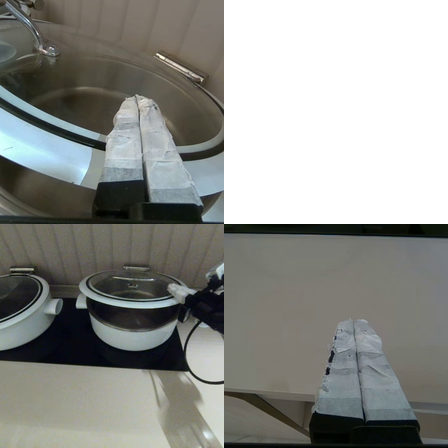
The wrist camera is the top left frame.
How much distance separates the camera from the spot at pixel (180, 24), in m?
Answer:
about 0.361 m
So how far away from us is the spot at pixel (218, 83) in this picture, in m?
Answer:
about 0.352 m
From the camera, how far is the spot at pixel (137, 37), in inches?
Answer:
about 17.2 in
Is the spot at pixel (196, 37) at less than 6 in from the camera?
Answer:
no
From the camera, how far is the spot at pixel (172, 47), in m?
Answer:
about 0.389 m
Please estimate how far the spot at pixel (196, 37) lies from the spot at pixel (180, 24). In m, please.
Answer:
about 0.040 m
